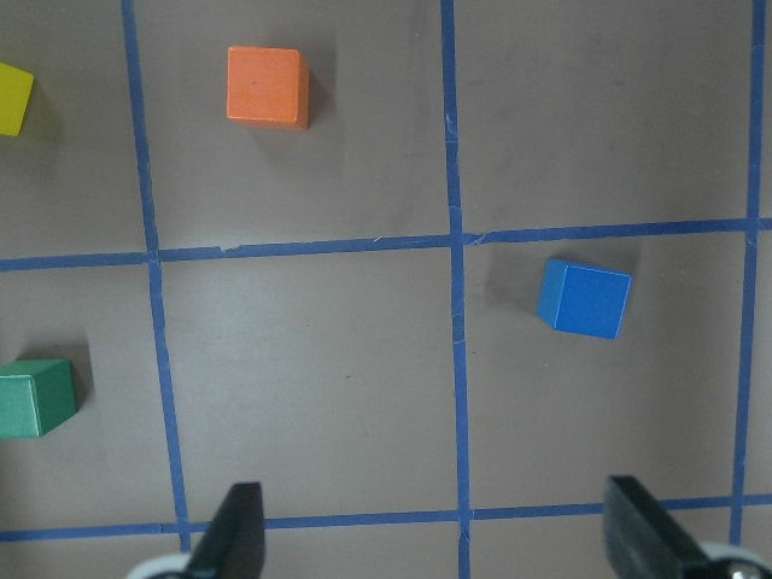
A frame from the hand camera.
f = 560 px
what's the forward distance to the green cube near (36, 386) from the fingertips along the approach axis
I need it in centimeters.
The green cube near (36, 386): 25.5cm.

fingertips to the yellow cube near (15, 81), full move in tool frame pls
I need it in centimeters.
It's 28.5cm left, 18.1cm up and 26.6cm forward.

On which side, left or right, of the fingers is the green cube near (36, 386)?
From what I can see, left.

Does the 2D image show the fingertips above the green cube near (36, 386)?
No.

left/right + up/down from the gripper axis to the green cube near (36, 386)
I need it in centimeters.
Go 27.7cm left and 4.4cm down.

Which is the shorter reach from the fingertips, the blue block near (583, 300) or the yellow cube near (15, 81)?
The blue block sits closer.

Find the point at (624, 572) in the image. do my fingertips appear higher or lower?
The fingertips are higher in the image.

